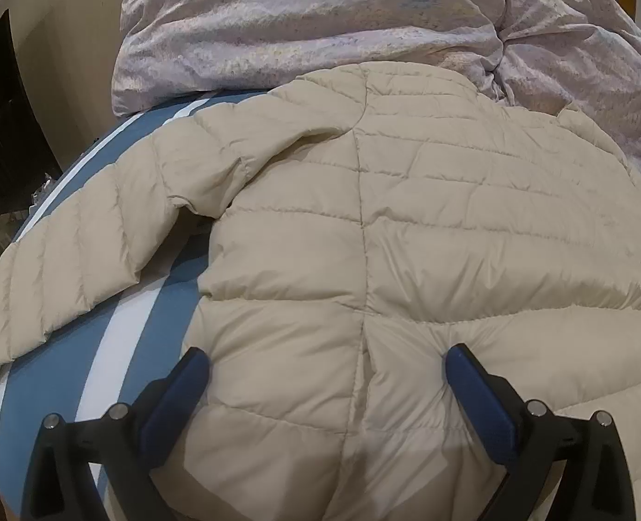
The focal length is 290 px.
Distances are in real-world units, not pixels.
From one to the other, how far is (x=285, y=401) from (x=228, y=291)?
0.164 feet

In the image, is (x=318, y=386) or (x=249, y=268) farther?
(x=249, y=268)

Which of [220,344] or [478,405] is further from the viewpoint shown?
[220,344]

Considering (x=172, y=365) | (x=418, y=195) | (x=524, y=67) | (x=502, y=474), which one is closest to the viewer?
(x=502, y=474)

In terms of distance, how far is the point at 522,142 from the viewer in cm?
19.0

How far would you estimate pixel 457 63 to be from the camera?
0.26 m

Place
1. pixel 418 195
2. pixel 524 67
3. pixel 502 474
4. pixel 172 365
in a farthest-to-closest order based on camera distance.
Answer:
pixel 524 67 > pixel 418 195 > pixel 172 365 > pixel 502 474

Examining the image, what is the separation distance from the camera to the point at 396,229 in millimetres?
127

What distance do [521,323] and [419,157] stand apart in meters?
0.12

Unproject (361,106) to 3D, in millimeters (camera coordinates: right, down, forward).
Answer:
(35, -133, 219)

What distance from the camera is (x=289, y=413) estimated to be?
0.08m

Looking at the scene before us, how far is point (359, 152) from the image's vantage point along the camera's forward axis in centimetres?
17.2

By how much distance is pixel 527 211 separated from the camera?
0.426 feet

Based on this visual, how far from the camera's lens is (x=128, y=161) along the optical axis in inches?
7.60

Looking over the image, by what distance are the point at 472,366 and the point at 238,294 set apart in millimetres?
90

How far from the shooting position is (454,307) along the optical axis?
0.338ft

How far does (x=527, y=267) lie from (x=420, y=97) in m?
0.19

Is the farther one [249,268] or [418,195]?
[418,195]

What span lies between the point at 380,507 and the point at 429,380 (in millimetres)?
48

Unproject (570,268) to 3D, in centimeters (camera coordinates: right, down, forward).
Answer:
(12.3, 0.2, 10.0)

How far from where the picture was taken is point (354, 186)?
14.9cm

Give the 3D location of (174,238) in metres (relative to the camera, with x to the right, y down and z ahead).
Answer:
(-0.092, -0.015, 0.163)

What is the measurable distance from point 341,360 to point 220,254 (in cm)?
7.3
